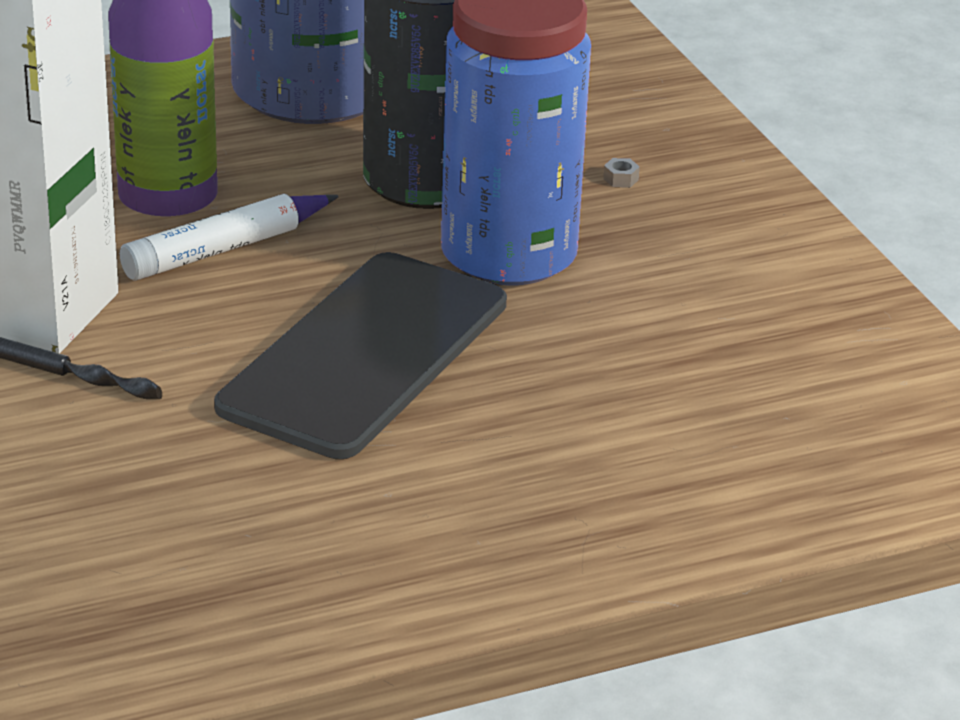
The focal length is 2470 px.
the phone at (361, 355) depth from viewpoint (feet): 3.7
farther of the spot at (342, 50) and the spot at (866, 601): spot at (342, 50)
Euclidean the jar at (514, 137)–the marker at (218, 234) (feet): 0.5
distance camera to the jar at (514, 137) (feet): 3.8
